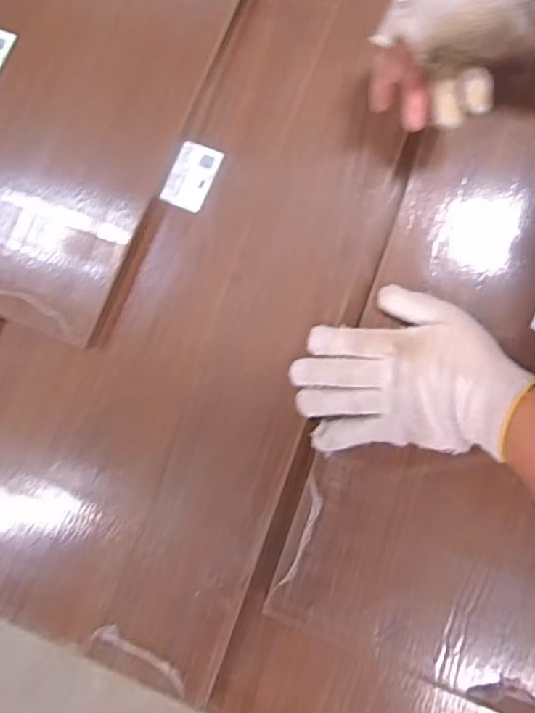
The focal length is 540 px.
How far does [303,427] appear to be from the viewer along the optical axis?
1.595ft

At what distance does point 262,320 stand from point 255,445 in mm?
105

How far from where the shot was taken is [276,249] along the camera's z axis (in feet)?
1.599

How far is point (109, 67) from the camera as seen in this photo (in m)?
0.487

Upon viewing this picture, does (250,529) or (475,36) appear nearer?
(475,36)

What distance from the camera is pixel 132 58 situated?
1.585 ft

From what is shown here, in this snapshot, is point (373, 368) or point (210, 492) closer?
point (373, 368)

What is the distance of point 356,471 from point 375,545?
0.192 feet

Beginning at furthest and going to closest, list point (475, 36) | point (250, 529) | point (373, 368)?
point (250, 529) → point (373, 368) → point (475, 36)

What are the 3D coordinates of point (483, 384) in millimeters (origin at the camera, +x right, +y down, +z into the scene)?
(168, 15, 415)

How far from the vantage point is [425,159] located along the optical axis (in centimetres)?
46.4

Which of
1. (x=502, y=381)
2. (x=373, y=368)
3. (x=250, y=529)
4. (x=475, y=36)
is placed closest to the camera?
(x=475, y=36)

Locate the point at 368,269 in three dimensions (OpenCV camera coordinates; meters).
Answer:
(0.094, -0.086, 0.478)

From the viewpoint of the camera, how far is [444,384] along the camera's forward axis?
1.389 ft

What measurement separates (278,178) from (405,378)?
0.216 m

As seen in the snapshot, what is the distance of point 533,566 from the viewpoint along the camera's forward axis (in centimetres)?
46.1

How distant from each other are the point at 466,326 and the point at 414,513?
160mm

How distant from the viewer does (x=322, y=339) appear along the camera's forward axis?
469 millimetres

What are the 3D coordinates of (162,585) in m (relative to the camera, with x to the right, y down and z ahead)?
(-0.078, 0.169, 0.512)

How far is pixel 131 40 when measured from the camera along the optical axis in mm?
481

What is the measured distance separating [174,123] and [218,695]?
1.579ft

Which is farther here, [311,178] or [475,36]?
[311,178]

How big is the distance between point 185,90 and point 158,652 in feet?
1.561
